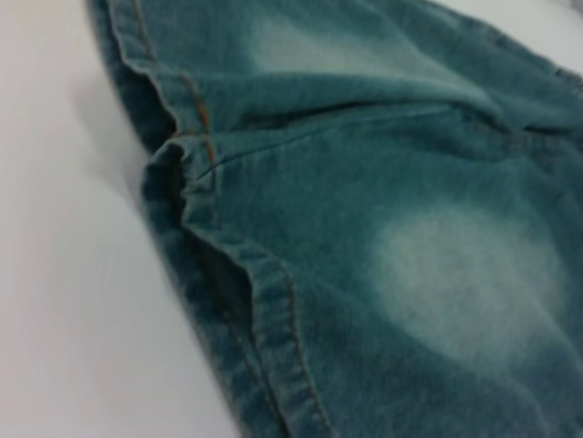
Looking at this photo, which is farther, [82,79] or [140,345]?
[82,79]

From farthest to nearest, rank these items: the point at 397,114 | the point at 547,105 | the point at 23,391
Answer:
the point at 547,105 > the point at 397,114 > the point at 23,391

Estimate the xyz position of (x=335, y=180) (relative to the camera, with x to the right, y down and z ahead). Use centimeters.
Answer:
(2.6, -2.2, 28.9)

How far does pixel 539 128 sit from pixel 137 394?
0.392 meters

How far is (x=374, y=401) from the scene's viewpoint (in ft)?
0.726

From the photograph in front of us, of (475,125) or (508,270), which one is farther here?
(475,125)

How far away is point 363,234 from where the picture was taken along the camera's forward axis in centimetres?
28.2

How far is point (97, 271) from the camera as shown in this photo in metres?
0.197

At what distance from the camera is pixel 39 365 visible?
17.0cm

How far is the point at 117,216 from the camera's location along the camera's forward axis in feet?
0.699

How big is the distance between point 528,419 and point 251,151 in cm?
17.9

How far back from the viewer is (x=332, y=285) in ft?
0.827

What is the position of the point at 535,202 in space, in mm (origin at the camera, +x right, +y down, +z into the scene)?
(175, -14, 392)

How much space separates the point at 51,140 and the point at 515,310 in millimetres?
255

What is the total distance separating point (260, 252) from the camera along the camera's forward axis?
0.699 ft

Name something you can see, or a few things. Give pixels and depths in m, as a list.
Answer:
- stitched hem [273,310]: 0.202 m

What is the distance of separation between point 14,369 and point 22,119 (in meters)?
0.099

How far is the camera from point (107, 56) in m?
0.258
